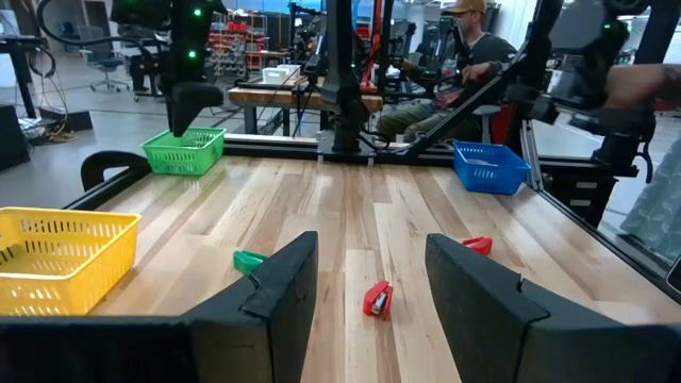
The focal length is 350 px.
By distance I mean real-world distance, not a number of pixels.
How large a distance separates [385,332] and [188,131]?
0.612 meters

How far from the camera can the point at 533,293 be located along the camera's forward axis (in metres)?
0.068

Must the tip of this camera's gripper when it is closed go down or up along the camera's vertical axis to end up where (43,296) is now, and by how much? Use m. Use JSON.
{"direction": "down", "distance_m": 0.063}

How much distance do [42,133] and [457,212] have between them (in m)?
4.119

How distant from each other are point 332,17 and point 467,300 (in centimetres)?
66.3

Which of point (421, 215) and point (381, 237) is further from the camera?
point (421, 215)

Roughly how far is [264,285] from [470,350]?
0.160 ft

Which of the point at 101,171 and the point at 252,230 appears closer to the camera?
the point at 252,230

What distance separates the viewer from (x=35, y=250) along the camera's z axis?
379mm

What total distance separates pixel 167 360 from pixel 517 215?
601 millimetres

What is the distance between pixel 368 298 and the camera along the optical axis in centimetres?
33.4

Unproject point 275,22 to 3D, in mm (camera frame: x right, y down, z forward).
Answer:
(-597, -1513, 3010)

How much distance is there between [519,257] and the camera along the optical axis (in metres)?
0.438

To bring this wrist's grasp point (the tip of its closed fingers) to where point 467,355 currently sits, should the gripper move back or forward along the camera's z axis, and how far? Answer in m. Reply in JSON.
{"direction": "back", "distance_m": 0.030}

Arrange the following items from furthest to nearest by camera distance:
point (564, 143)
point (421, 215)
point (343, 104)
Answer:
point (564, 143) > point (343, 104) > point (421, 215)

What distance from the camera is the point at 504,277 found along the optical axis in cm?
7.5

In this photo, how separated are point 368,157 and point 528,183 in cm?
32.8

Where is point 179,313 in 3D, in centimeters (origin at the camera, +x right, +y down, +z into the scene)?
(-15.2, 11.0, 31.9)

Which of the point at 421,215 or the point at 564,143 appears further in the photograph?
the point at 564,143

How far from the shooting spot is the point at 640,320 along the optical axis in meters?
0.344

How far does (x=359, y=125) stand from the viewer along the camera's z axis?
72.9cm

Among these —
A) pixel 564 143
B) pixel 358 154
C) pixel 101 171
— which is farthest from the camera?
pixel 564 143

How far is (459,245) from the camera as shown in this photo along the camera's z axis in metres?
0.094

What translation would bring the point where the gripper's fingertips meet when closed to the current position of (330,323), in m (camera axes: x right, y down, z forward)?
(-0.022, 0.100, 0.208)

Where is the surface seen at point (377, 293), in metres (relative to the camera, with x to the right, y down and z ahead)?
(0.033, 0.096, 0.338)

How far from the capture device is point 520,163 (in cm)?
64.7

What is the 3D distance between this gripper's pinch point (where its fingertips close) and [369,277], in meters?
0.287
